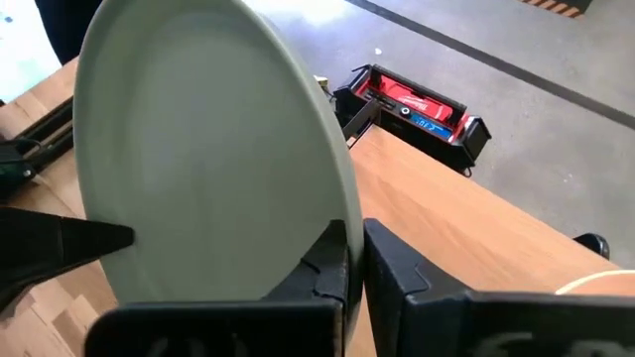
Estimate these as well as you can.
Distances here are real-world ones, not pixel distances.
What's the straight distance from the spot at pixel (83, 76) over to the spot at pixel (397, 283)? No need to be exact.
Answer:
8 inches
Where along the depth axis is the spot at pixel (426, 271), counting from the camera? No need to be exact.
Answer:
3 inches
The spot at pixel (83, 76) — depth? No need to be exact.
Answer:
7 inches
